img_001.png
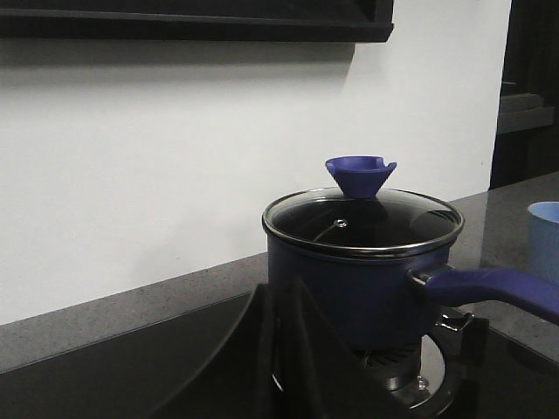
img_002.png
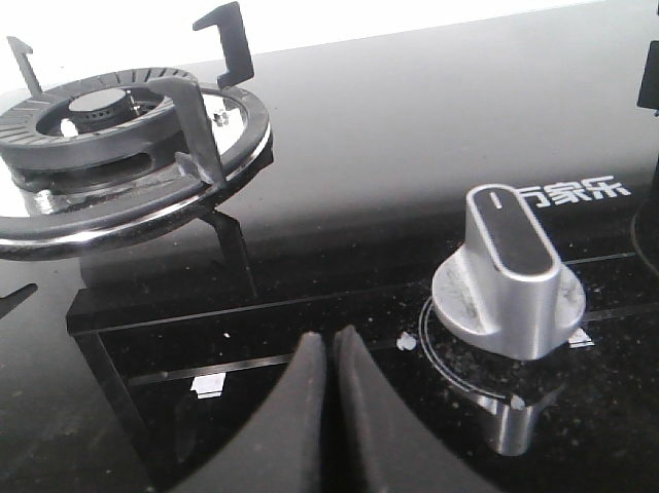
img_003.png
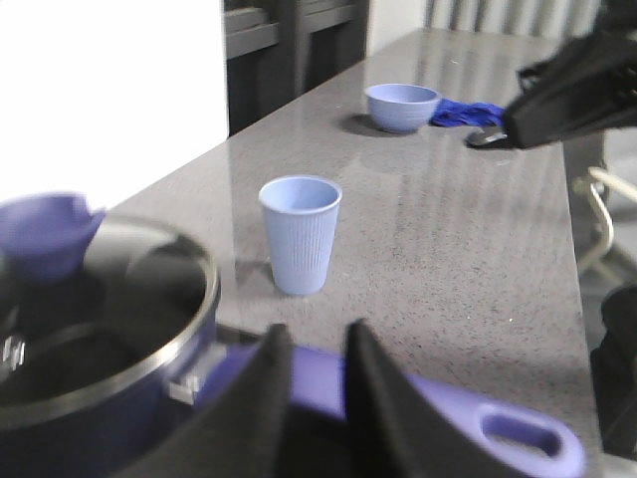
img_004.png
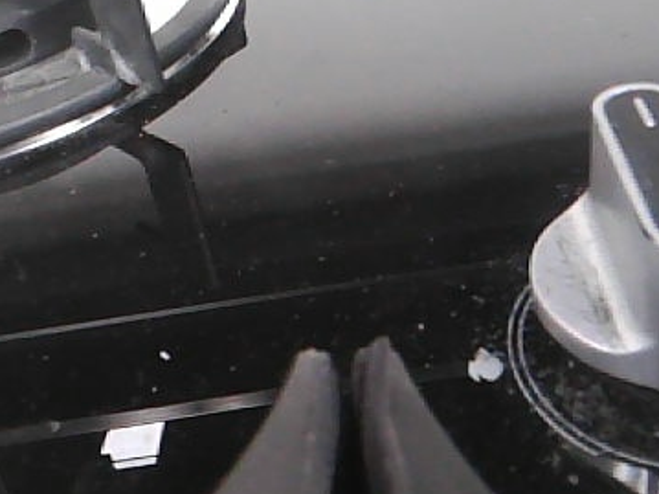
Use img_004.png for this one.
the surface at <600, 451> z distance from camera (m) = 0.145
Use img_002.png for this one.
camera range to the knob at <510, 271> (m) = 0.128
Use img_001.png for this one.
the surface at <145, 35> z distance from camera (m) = 0.425
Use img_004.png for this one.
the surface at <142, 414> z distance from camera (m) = 0.168
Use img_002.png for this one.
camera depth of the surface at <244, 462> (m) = 0.065
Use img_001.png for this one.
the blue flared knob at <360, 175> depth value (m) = 0.352
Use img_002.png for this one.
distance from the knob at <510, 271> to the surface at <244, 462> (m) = 0.087
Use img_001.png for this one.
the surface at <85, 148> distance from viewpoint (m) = 0.470
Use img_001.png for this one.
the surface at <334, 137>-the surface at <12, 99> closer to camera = surface at <12, 99>
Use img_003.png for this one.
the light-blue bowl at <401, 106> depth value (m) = 0.933
